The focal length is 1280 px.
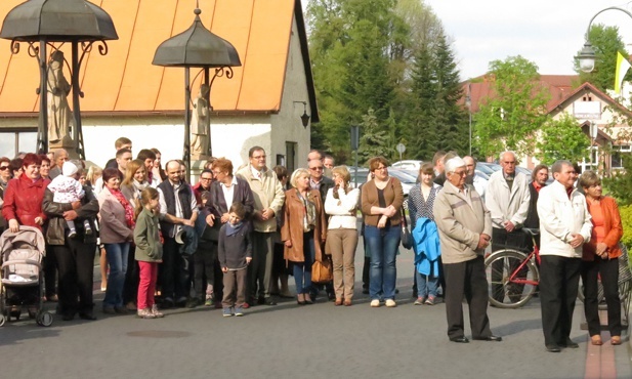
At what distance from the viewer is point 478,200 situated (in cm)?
1286

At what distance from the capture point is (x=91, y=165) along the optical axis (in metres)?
18.8

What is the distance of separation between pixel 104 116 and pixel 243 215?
2701 centimetres

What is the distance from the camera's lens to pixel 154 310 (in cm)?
1470

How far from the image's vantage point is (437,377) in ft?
33.6

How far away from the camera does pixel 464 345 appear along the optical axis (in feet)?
40.1

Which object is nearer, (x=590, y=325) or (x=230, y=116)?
(x=590, y=325)

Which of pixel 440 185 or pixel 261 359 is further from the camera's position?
pixel 440 185

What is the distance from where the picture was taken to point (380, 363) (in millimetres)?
11055

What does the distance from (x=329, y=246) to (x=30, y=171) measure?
13.5 ft

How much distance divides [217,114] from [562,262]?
2911 cm

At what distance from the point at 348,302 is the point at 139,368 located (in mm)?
5689

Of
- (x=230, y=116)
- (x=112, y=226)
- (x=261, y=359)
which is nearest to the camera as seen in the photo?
(x=261, y=359)

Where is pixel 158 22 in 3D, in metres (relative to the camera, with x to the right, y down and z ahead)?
(-5.28, -5.61, 42.81)

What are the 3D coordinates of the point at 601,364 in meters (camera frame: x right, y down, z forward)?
(2.46, 1.50, 10.99)

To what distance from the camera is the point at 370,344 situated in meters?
12.3

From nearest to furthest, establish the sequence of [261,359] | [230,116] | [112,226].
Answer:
[261,359]
[112,226]
[230,116]

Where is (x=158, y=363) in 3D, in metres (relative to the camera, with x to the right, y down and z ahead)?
(-1.36, 1.50, 11.01)

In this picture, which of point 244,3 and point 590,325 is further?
point 244,3

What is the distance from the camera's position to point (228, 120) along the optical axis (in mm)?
40906

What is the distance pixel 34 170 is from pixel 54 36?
6373 mm

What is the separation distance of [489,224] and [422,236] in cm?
367

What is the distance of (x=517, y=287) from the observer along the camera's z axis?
52.0 ft
